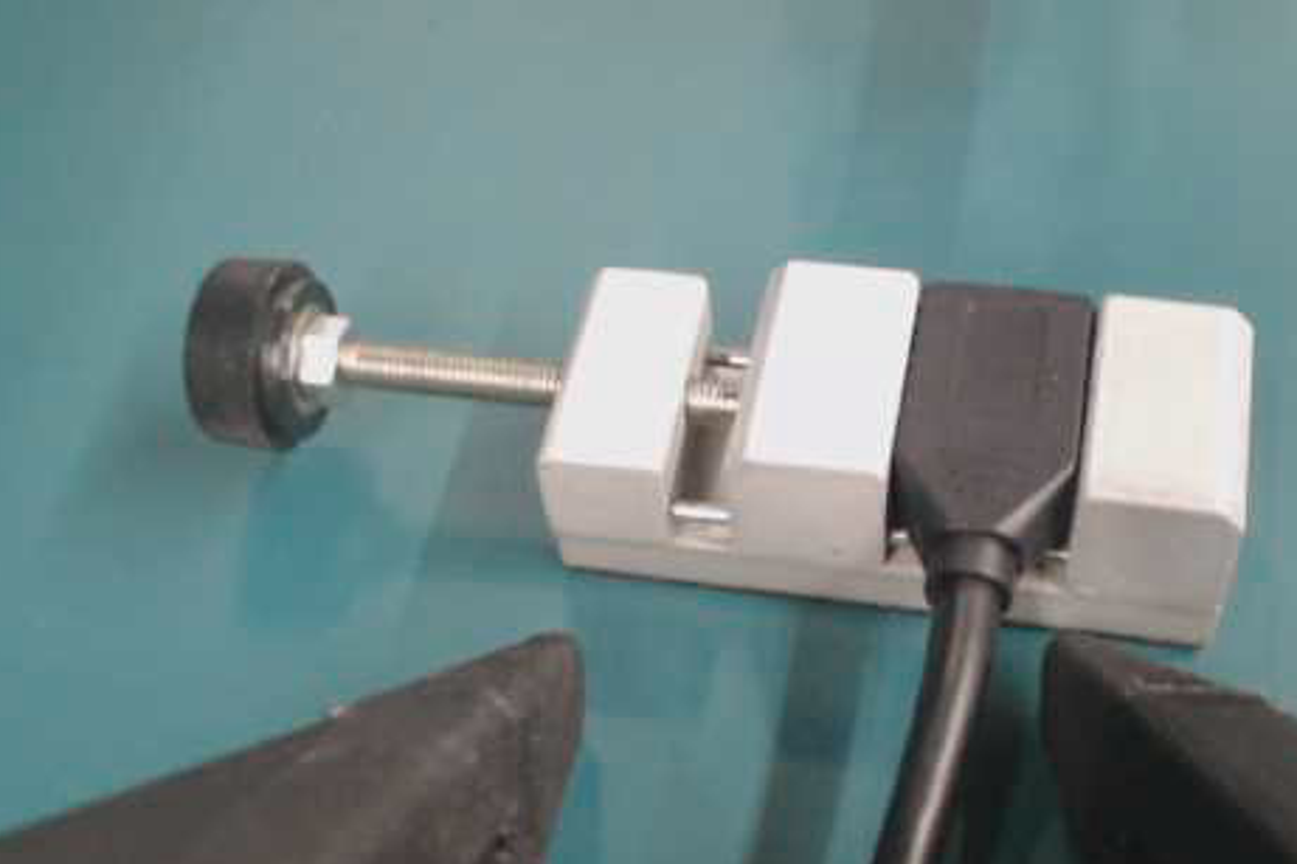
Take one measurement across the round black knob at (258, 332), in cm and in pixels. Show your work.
Actual size ≈ 1.8 cm
Edge pixels: (249, 446), (264, 258)
Size in pixels = √((264 − 249)² + (446 − 258)²) = 189 px
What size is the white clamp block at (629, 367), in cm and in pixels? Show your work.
Actual size ≈ 2.8 cm
Edge pixels: (595, 537), (649, 270)
Size in pixels = √((649 − 595)² + (537 − 270)²) = 272 px
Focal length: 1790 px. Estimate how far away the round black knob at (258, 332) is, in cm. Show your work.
Distance from the camera = focal length × actual size / size in pixels = 1790 × 1.8 / 189 = 17.0 cm
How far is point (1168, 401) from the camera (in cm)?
16.0
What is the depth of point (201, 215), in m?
0.215
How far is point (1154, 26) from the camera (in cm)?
22.6
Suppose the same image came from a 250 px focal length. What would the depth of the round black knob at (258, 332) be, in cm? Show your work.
Distance from the camera = focal length × actual size / size in pixels = 250 × 1.8 / 189 = 2.4 cm
